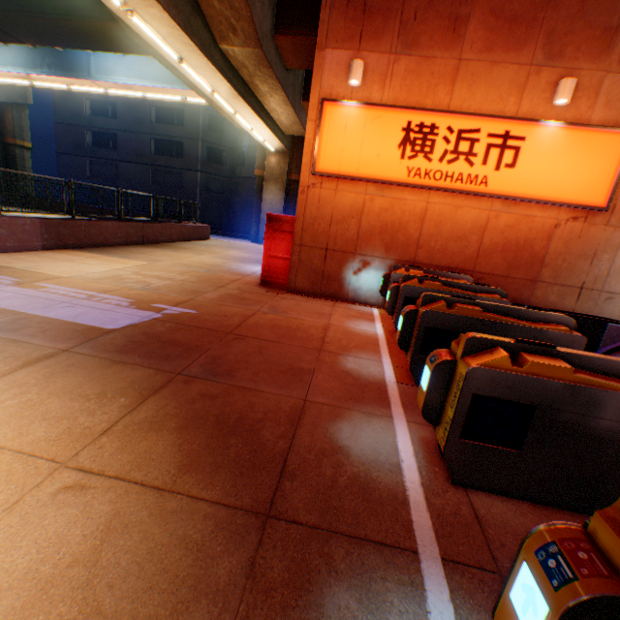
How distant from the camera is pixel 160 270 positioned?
9.04 meters

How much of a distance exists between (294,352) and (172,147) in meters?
36.6

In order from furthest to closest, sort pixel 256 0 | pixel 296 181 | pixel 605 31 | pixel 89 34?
pixel 296 181 > pixel 89 34 > pixel 256 0 > pixel 605 31

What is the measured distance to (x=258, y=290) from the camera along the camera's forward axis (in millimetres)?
8383

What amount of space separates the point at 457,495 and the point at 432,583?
81 cm

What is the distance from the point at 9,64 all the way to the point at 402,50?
2276 cm

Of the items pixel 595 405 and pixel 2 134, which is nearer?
pixel 595 405

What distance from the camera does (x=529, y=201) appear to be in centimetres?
714

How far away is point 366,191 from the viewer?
7.79 metres

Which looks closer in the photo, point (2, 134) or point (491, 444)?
point (491, 444)

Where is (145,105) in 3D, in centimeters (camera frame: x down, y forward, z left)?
(-2096, 3172, 1680)

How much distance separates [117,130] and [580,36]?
1546 inches

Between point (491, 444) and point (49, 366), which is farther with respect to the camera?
point (49, 366)

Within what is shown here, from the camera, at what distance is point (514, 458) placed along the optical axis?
2.44 meters

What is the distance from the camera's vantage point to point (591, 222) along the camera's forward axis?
723cm

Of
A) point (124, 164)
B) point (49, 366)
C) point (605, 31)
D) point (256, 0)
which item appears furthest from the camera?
point (124, 164)

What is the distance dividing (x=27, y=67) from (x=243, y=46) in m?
16.4

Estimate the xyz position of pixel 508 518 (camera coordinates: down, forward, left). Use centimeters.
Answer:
(156, 231, -148)

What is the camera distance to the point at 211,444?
104 inches

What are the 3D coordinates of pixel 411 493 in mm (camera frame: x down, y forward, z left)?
(1431, 2416, -789)

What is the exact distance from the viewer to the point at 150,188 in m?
33.8

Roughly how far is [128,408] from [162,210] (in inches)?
774

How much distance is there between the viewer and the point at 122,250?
38.0 ft
